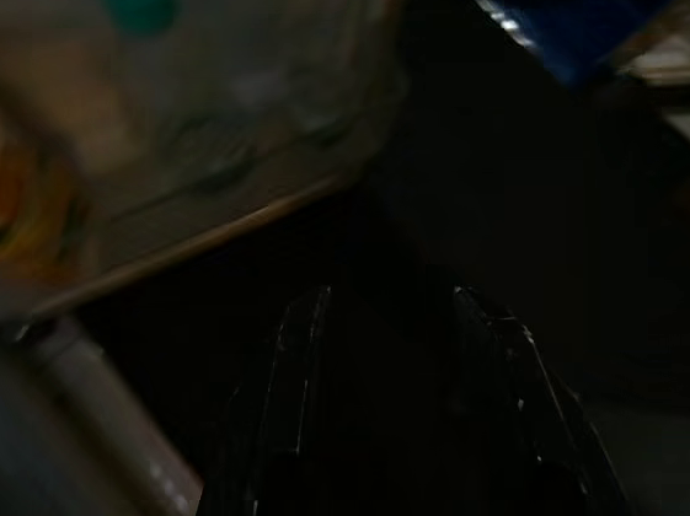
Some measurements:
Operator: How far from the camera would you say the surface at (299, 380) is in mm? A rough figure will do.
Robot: 79mm.
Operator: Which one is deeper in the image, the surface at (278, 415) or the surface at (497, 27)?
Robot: The surface at (497, 27).
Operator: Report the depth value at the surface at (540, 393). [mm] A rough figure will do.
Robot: 76mm.
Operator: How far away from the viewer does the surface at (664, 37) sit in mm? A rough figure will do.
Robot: 808mm.
